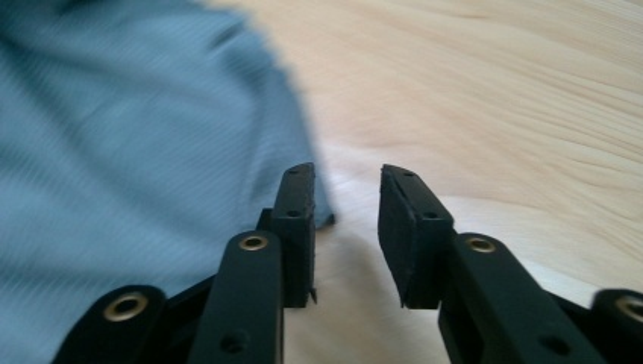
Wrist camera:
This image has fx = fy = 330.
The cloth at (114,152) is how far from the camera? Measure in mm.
About 140 mm
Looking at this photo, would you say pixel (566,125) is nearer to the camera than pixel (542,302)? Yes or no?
No
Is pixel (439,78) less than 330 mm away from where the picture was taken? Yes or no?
Yes
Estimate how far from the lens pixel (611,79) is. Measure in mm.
About 159 mm
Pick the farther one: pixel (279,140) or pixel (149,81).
Pixel (149,81)
